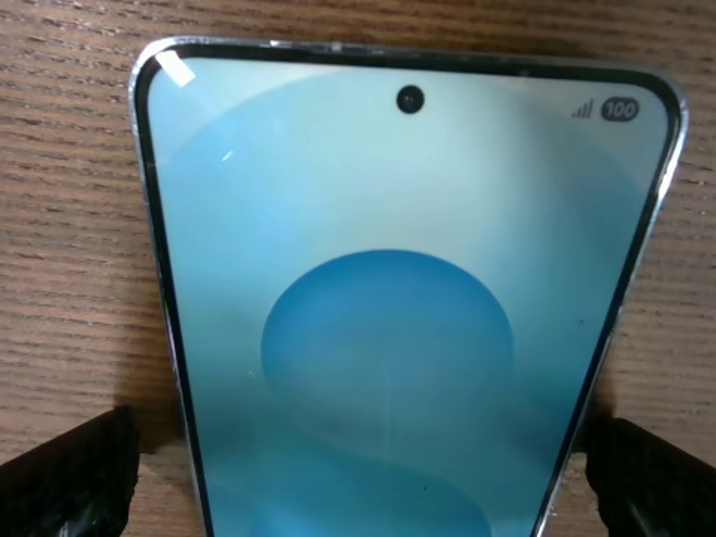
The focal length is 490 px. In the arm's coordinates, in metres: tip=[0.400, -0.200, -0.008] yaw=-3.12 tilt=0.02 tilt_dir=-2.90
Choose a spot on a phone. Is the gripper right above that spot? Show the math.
Phone: at (406, 194)
Where the gripper would land: (367, 441)
Offset right in the image ≈ 0.005 m
Offset up in the image ≈ 0.052 m
Image right, in the arm's axes = (cos(yaw), sin(yaw)) = (cos(-3.12), sin(-3.12)) = (-1.000, -0.022)
Image up, in the arm's axes = (-sin(yaw), cos(yaw)) = (0.022, -1.000)
Move = offset right × image right + offset up × image up = 0.005 × (-1.000, -0.022) + 0.052 × (0.022, -1.000) = (-0.004, -0.052) m
Target = tip + move = (0.400, -0.200) + (-0.004, -0.052) = (0.396, -0.252) m
Distance to move = √((-0.004)² + (-0.052)²) = 0.052 m
Lined up (within 0.02 m)? 0.052 ≥ 0.02, so no
